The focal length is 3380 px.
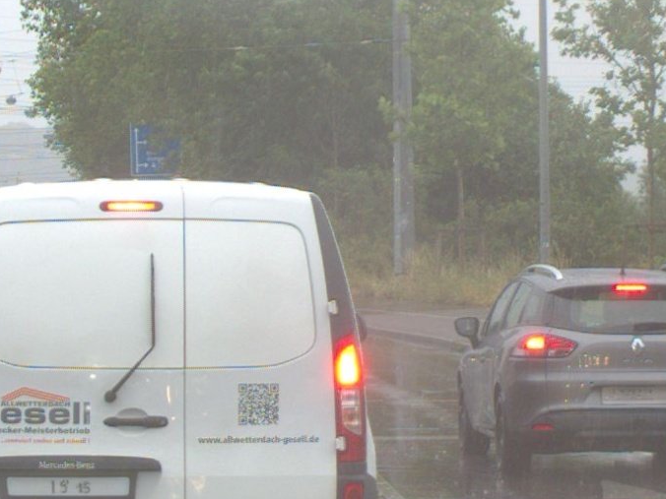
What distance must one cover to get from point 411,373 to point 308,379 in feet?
1.25

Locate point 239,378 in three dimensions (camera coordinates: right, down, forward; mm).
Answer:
(-339, 467, 12281)

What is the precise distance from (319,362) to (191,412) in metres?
0.51

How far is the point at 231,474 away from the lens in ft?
40.2

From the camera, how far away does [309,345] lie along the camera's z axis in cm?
1231

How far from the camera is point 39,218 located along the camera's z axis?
40.4ft

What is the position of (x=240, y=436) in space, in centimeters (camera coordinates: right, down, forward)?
(-34, 68, 1228)

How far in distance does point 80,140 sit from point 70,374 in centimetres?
85

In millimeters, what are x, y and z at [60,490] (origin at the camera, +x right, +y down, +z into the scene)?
(-995, 876, 12293)

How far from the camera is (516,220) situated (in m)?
79.3

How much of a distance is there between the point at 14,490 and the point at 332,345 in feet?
4.17

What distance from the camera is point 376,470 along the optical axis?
40.5ft

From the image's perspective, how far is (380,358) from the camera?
12.4 metres

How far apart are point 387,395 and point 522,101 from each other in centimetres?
6047

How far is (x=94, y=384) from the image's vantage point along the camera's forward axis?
12.2 metres

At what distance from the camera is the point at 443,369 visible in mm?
12335

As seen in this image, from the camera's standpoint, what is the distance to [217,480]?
1227cm
